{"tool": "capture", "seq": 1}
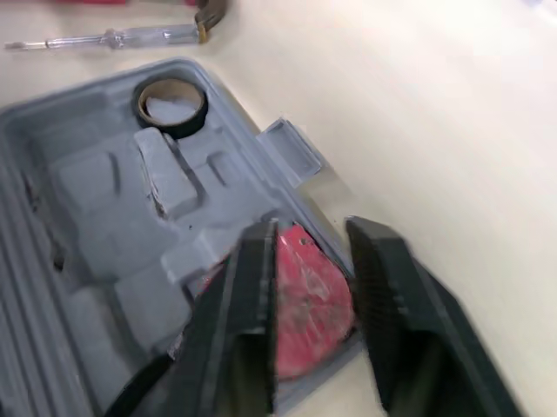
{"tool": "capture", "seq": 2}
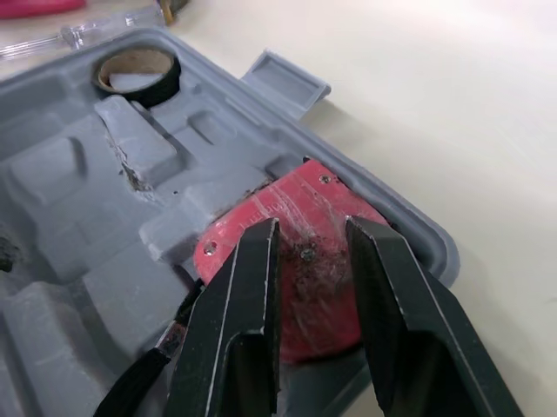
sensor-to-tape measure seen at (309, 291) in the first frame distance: 5.8in
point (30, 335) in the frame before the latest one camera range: 5.2in
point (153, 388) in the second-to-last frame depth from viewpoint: 5.1in
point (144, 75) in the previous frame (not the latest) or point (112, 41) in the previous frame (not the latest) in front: Point (144, 75) in the previous frame (not the latest)
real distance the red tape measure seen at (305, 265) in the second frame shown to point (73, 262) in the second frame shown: 3.3in
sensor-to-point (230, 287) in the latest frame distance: 2.6in
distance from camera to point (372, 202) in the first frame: 7.9in
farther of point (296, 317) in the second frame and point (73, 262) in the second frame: Point (73, 262) in the second frame
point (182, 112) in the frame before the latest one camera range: 8.1in
